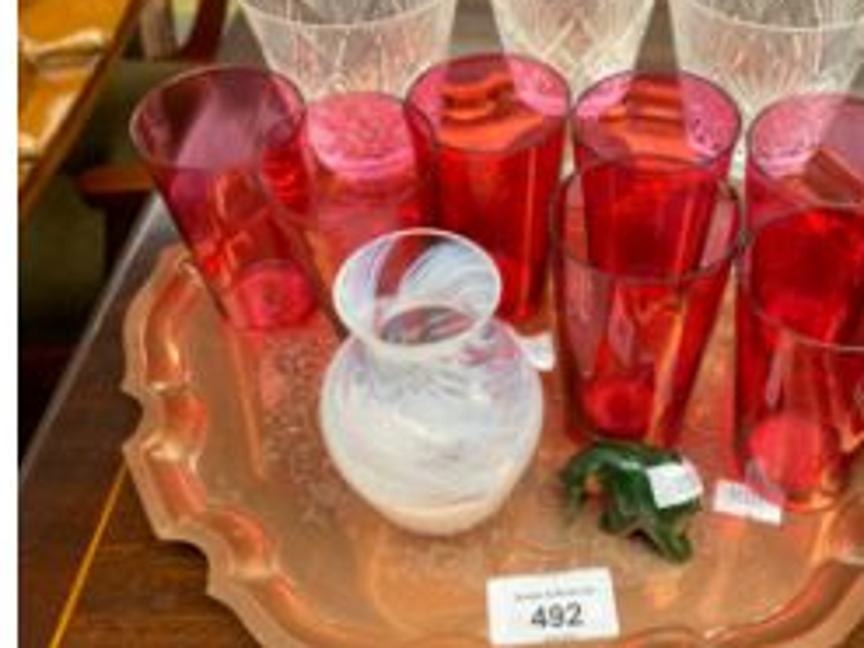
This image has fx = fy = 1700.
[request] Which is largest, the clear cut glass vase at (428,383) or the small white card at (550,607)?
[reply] That's the clear cut glass vase.
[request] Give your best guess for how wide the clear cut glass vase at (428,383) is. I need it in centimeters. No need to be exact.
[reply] It's about 8 cm across.
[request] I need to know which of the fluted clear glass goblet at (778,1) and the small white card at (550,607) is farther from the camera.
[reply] Looks like the fluted clear glass goblet.
